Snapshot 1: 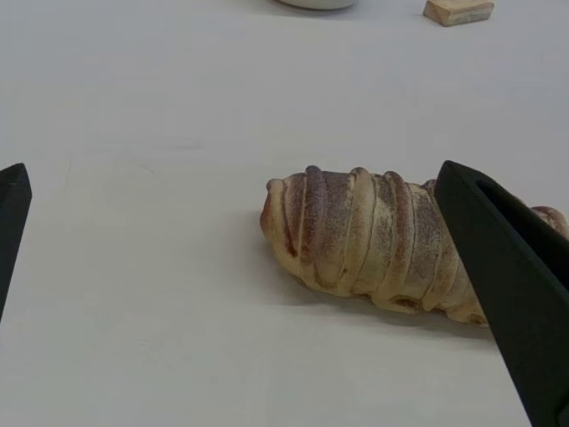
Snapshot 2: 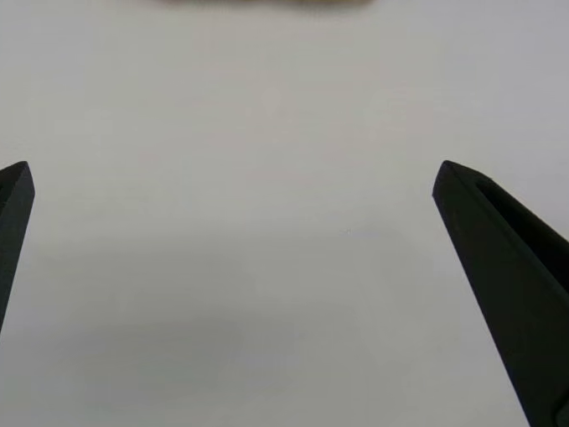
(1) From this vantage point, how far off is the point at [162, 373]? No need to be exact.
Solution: 31cm.
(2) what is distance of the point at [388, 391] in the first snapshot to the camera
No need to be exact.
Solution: 23cm.
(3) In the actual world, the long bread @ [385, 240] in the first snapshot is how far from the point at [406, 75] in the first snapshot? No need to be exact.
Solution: 24cm.
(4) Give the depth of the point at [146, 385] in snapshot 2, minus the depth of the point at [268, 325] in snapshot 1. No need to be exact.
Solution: 7cm.
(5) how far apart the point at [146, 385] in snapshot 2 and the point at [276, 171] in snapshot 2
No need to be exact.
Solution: 15cm.
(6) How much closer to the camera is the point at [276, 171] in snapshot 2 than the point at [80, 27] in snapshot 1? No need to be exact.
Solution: 9cm.
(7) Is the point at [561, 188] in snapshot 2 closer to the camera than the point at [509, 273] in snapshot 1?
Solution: No.
